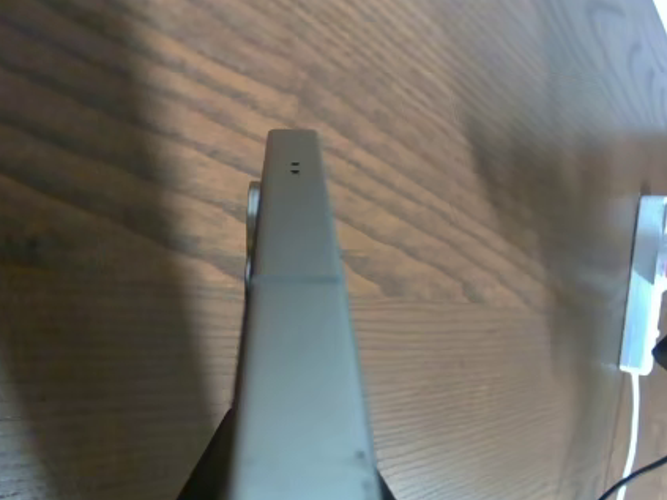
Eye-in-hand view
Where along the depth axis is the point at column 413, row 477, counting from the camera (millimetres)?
Around 70 millimetres.
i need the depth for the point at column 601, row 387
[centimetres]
Approximately 56.4 centimetres.
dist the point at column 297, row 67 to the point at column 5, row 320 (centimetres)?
Best guess: 12.8 centimetres.
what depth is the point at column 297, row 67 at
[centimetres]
About 18.9 centimetres from the camera.
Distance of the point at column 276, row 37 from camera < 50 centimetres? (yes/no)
yes
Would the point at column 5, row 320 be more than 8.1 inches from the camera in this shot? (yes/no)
no
